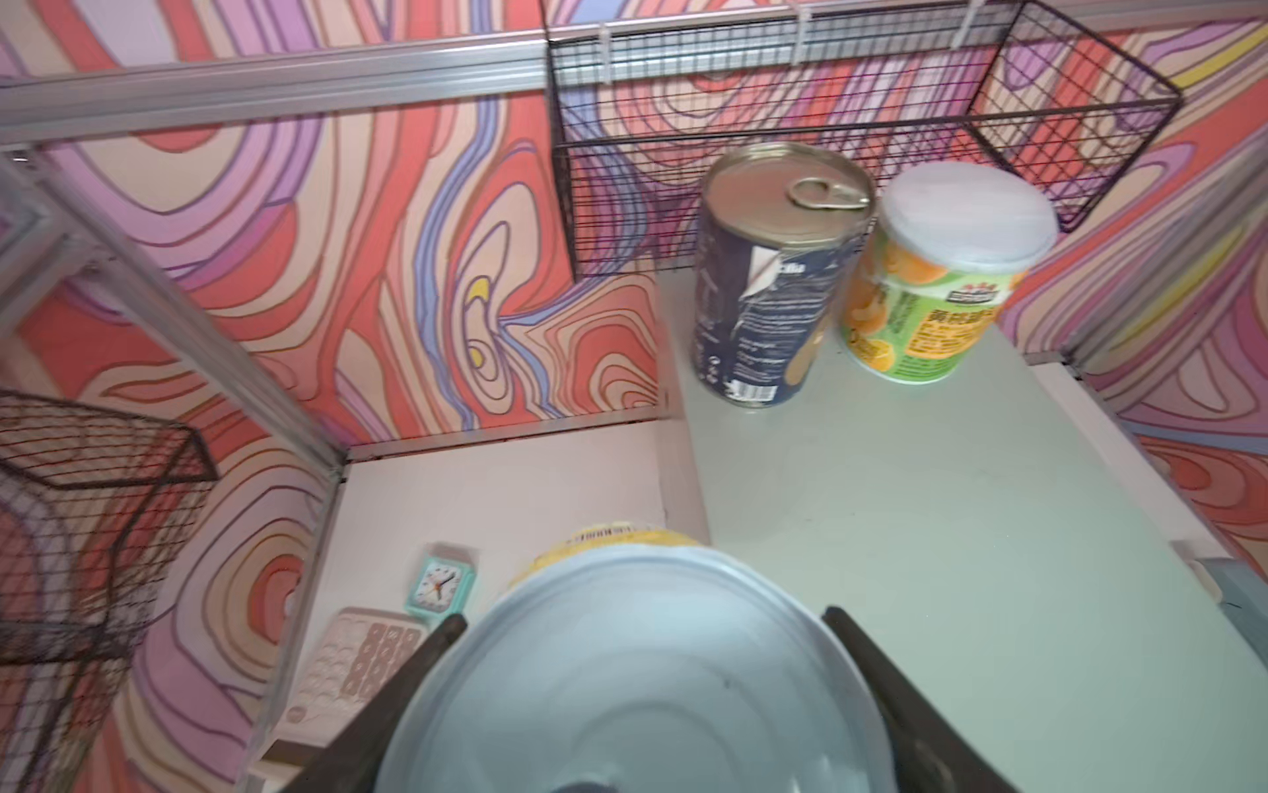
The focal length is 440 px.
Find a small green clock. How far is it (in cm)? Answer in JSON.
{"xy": [438, 596], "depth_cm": 52.4}
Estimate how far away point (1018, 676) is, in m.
0.181
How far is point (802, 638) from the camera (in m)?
0.078
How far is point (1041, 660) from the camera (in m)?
0.183
